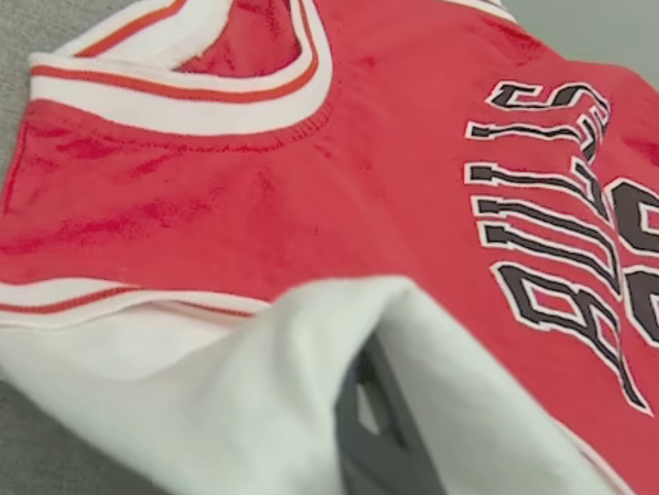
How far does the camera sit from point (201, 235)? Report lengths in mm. About 190 millimeters.
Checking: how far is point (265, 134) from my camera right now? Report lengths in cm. The camera is 22.6 centimeters from point (265, 134).
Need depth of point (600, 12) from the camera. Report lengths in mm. About 828 millimeters from the camera.
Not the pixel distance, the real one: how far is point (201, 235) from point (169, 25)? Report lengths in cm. Roughly 8.5 centimeters in a straight line.
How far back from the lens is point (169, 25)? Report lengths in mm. Around 239 millimeters.
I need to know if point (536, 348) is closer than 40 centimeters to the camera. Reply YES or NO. YES
